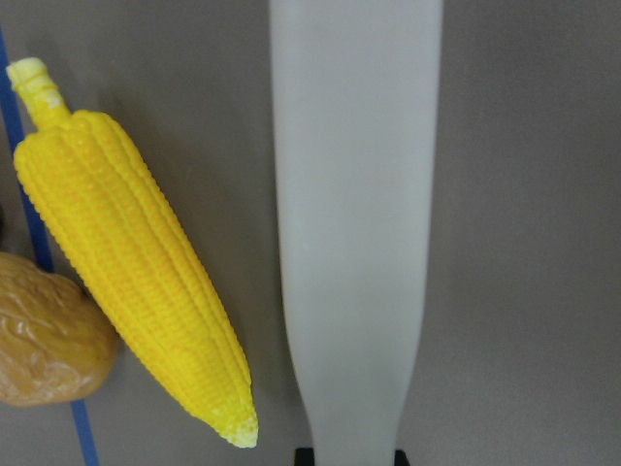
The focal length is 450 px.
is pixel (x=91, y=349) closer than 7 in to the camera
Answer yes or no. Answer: No
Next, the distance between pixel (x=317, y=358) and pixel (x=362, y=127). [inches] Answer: 3.5 in
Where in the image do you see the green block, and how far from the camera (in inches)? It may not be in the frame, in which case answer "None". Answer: None
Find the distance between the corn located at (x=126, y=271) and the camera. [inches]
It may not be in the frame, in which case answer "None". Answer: 7.6 in
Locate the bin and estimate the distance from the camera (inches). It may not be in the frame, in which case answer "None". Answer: None
